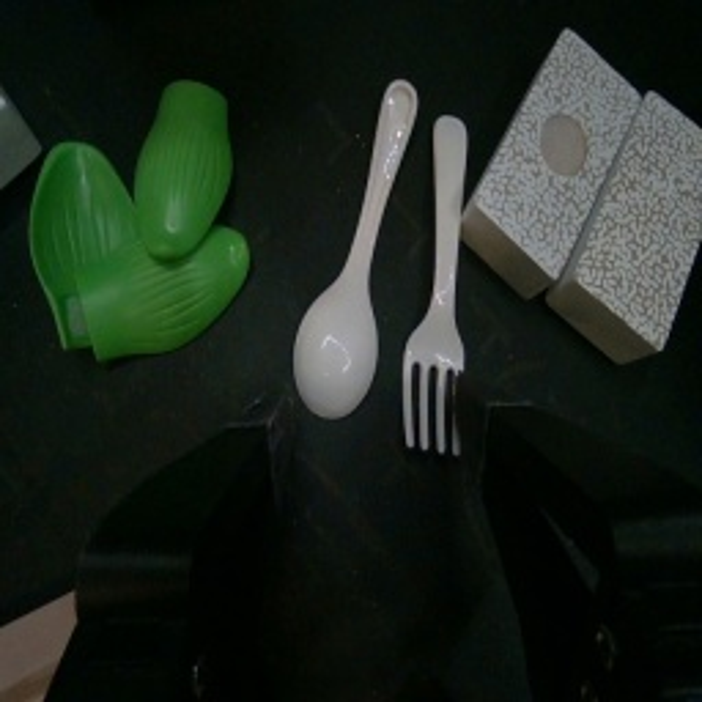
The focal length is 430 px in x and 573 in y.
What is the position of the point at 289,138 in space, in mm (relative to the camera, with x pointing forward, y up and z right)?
(176, 66, -25)

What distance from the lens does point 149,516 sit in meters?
0.078

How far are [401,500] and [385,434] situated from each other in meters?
0.019

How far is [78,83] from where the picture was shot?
173 mm

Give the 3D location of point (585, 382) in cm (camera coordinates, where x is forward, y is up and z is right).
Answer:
(16.7, -0.9, 9.2)

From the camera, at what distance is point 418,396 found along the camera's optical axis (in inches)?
6.30

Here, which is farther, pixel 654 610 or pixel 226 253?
pixel 226 253

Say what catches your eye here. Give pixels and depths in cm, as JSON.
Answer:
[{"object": "white fork", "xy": [434, 344], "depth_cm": 16.1}, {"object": "white spoon", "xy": [344, 335], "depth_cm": 15.7}]

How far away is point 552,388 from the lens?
0.543 ft

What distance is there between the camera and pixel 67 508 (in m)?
0.147

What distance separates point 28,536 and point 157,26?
0.157m

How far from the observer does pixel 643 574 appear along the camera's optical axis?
70mm

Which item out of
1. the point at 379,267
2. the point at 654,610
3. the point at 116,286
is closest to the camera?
the point at 654,610

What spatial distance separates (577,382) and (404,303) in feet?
0.233

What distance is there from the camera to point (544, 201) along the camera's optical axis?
155 millimetres

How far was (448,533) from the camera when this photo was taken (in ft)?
0.508

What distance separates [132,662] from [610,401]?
0.169 metres
